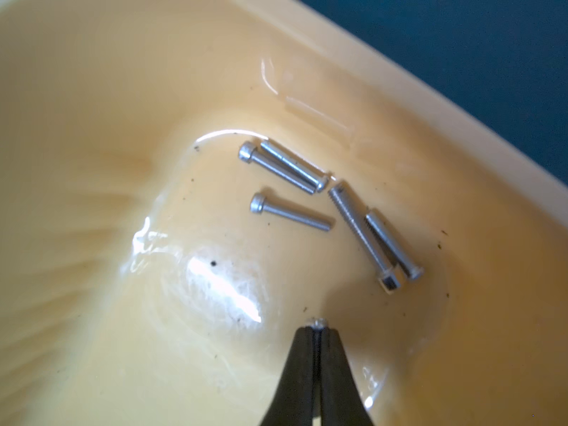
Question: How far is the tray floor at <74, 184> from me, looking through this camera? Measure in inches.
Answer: Somewhere near 3.2 in.

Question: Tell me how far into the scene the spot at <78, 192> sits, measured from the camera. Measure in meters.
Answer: That's 0.085 m.

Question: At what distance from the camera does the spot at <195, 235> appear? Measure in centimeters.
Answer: I'd say 11.4 cm.

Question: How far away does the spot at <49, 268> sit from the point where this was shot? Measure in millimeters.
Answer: Its depth is about 93 mm.

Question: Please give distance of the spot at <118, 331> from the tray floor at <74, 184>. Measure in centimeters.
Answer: About 7.2 cm, straight-line.

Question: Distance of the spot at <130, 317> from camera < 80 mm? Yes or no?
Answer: No

